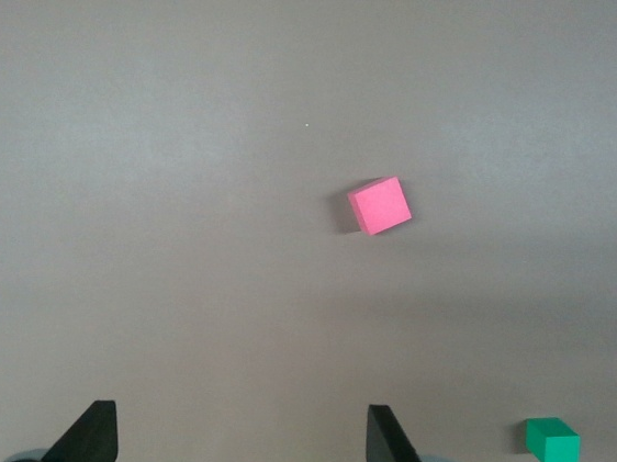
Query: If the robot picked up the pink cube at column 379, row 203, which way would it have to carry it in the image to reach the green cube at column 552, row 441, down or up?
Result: Down.
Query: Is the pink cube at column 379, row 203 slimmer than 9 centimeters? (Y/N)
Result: Y.
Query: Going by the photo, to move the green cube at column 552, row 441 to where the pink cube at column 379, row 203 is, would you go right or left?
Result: Left.
